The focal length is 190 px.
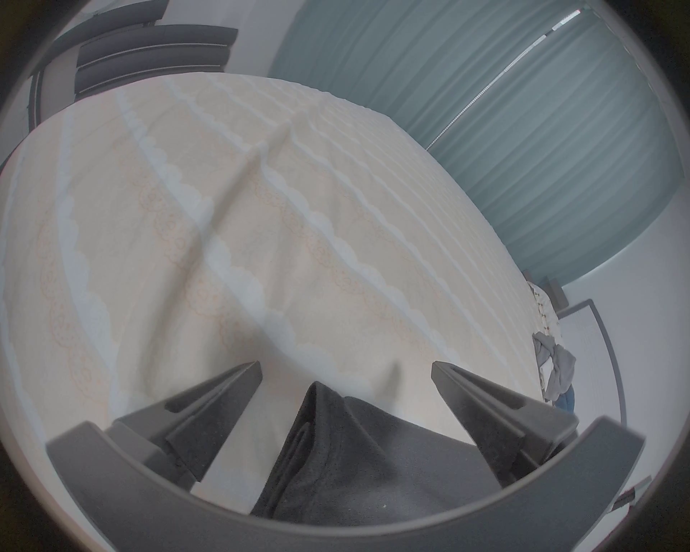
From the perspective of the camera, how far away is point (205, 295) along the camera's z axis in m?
0.077

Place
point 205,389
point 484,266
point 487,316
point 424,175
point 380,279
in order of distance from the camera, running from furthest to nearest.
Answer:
1. point 424,175
2. point 484,266
3. point 487,316
4. point 380,279
5. point 205,389

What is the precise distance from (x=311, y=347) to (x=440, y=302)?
0.491 ft

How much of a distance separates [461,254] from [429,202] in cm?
12.0

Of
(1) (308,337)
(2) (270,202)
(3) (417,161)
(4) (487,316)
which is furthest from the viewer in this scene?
(3) (417,161)

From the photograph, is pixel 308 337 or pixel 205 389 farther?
pixel 308 337

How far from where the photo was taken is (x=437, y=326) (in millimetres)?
162

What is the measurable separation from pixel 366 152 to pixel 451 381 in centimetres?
33.6

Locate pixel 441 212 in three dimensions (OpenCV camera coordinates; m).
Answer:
(0.201, -0.131, 0.346)

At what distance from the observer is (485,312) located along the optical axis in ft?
0.811

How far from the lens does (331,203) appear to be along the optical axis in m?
0.159

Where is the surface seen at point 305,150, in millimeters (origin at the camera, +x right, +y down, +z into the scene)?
(-43, -142, 183)

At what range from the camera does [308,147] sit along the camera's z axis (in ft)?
0.623

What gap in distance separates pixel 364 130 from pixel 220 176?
39.8 cm

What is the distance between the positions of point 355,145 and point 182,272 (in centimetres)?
31.8

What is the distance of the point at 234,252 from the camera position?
95mm

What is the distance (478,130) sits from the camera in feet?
2.793

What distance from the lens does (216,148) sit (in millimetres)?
118

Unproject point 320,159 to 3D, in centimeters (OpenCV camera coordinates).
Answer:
(-2.6, -13.2, 18.9)

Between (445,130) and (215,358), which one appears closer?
(215,358)

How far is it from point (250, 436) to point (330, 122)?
41.4 centimetres

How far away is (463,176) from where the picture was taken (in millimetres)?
1086
